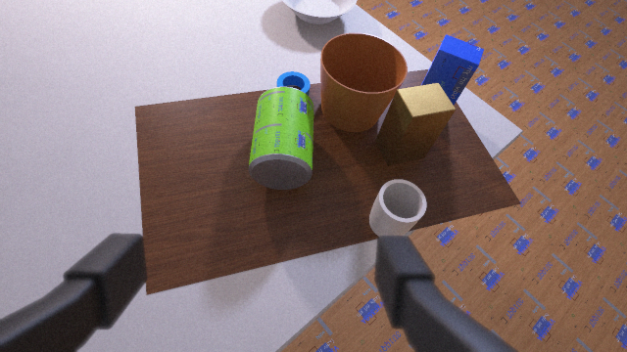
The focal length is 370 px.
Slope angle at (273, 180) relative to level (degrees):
90
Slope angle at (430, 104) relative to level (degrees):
0
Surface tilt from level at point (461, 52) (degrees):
1
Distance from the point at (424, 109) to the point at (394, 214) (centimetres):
13.2
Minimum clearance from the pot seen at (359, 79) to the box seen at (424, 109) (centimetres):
0.9
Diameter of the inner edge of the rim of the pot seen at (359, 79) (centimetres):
10.9
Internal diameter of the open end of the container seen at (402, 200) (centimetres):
4.4
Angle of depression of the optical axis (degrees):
58
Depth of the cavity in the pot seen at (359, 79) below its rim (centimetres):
8.8
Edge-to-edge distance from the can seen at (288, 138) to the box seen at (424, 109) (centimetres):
9.1
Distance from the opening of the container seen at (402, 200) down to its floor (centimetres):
5.5
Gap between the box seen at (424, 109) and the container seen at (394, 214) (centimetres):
5.6
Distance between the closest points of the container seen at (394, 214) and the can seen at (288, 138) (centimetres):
7.9
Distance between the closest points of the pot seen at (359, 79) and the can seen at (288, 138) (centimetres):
2.2
